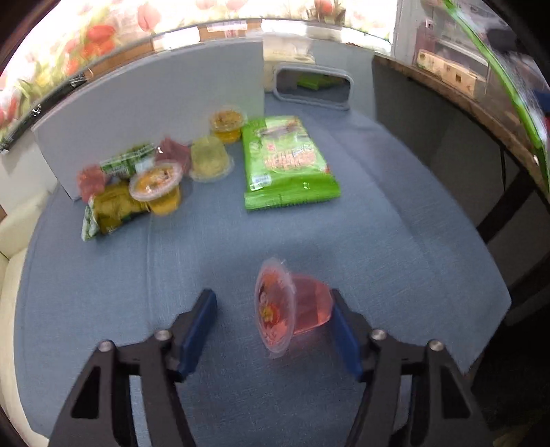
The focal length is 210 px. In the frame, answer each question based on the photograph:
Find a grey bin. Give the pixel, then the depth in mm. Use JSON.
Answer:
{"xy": [314, 86], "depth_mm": 280}

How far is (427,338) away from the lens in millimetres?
105

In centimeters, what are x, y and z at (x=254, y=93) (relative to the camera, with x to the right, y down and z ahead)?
(-2.0, -17.7, 21.6)

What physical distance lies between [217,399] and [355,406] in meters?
0.080

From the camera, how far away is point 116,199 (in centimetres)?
15.3

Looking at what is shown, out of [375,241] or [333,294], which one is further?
[375,241]

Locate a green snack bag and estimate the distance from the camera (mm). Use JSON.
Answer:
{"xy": [287, 161], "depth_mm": 180}

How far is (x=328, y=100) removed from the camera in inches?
11.61

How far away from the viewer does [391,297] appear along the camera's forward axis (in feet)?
0.411

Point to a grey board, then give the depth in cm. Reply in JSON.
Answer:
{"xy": [154, 113], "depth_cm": 17.5}

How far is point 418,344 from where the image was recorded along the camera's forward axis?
104 mm

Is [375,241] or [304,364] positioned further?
[375,241]

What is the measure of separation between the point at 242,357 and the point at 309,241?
9.1 cm

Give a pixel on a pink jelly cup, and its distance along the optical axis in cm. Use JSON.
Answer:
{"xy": [292, 307], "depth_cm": 8.9}

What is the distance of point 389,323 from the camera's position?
0.378 ft

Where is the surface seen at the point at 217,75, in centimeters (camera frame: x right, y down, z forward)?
(-6.0, -17.7, 17.6)

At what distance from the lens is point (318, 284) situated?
4.34 inches

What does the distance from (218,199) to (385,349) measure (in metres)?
0.161

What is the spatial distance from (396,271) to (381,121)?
799 millimetres

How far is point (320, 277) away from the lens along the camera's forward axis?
13.5 cm

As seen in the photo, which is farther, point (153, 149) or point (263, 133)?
point (263, 133)
